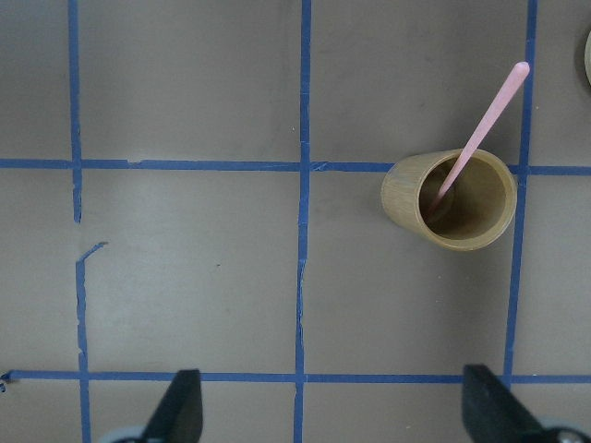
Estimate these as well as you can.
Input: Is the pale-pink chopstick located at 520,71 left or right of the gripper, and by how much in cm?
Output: 11.7 cm to the right
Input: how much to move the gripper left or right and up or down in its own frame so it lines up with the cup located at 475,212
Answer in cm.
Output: 15.3 cm to the right / 3.9 cm up
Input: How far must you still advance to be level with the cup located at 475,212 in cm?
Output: ~24.6 cm
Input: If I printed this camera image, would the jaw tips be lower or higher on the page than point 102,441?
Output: higher
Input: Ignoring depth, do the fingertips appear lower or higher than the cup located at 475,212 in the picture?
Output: lower
